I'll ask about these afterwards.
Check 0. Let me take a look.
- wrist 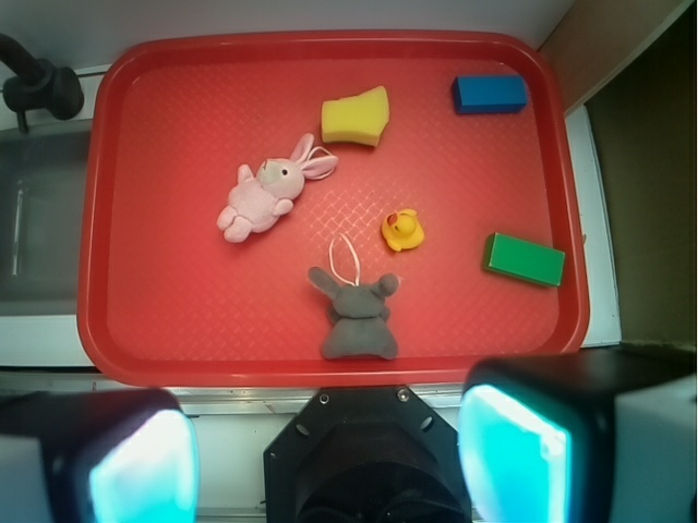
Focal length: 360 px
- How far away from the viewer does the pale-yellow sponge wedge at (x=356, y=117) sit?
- 28 cm
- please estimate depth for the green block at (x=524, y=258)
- 28 cm
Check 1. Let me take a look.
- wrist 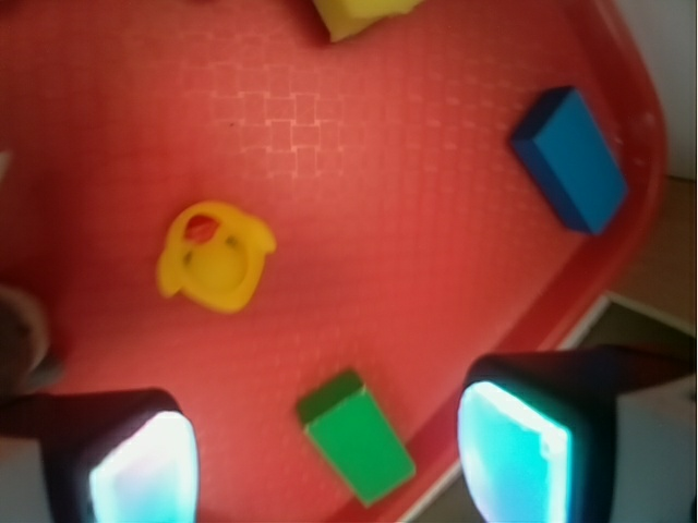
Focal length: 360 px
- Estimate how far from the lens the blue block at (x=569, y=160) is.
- 14 cm
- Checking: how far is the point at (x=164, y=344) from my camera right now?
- 12 cm
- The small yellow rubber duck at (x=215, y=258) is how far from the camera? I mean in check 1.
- 10 cm
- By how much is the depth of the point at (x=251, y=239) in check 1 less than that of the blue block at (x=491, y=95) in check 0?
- 20 cm
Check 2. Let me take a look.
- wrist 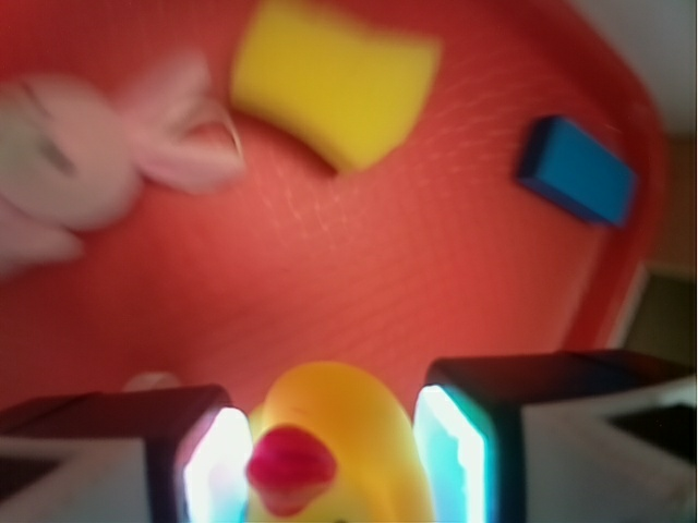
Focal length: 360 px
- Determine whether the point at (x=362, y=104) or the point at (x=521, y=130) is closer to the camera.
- The point at (x=362, y=104)
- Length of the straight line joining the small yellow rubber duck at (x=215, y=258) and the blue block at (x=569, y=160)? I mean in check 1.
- 14 cm
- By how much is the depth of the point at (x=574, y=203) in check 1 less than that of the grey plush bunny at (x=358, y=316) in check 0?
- 11 cm
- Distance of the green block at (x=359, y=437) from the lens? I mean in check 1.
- 15 cm
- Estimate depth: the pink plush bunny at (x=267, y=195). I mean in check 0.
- 27 cm
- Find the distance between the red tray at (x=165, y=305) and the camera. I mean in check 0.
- 30 cm
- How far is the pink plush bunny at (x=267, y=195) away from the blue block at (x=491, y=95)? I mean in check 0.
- 21 cm
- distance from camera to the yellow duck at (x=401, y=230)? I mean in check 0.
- 28 cm
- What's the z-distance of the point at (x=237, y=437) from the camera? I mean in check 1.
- 15 cm
